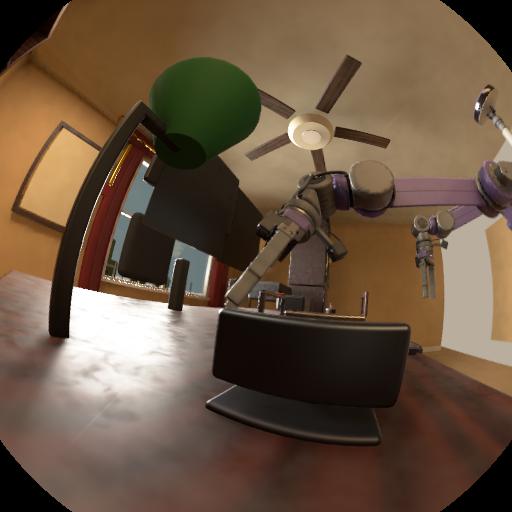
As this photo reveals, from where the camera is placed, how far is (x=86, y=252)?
4.805ft

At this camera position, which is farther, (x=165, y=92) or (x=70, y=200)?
(x=70, y=200)

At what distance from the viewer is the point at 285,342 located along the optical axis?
0.105 m

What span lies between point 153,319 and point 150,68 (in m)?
2.220

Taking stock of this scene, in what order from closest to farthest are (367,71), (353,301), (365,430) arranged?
(365,430) → (367,71) → (353,301)

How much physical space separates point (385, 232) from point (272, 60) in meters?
3.797

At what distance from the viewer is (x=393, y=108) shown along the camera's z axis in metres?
1.139

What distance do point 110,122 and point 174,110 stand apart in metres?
2.700

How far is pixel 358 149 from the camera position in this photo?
6.123 ft

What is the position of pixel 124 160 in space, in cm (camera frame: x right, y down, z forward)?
(-164.4, -119.4, 176.7)

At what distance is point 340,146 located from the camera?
190.6 cm

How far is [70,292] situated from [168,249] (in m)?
1.606

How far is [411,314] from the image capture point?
2.786 meters

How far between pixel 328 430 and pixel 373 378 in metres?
0.041

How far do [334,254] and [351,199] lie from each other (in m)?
0.102

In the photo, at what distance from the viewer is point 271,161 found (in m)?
2.427

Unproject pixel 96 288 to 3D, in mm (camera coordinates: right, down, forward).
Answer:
(-1700, 346, 1504)

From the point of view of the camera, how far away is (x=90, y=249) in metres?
1.499

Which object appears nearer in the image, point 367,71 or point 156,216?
point 156,216

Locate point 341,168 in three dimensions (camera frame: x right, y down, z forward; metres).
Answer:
(1.201, -1.229, 2.290)

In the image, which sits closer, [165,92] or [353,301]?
[165,92]

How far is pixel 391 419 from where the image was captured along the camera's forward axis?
0.241ft

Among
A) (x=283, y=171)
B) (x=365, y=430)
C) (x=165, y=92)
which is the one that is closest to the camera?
(x=365, y=430)
